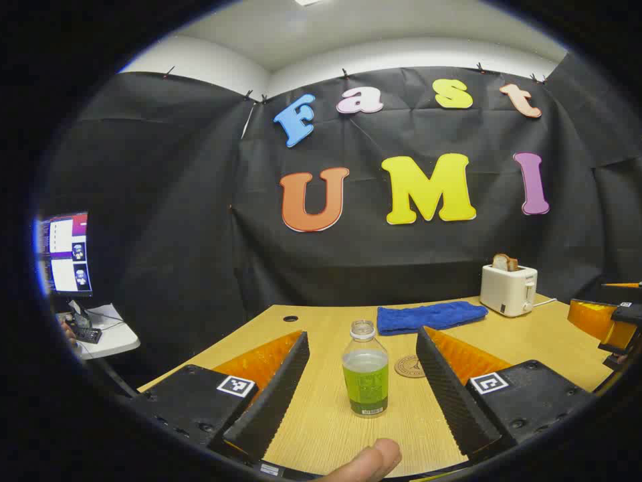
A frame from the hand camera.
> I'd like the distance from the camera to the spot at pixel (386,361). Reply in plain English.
Somewhere near 190mm.
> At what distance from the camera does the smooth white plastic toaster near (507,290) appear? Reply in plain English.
About 419mm.
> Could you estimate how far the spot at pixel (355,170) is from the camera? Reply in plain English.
Its depth is about 783mm.
